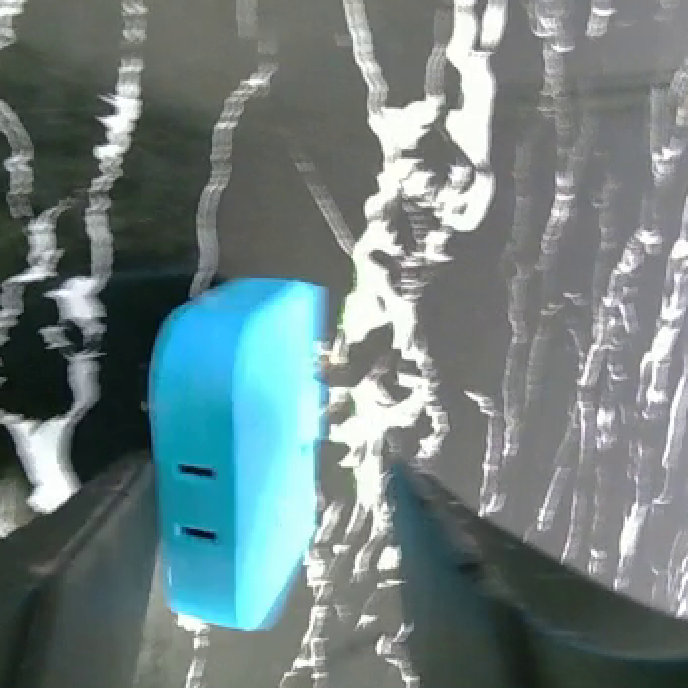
Operator: Is the gripper lined up with the blue block at pixel (234,383) to within 1 cm? Yes or no?
Robot: no
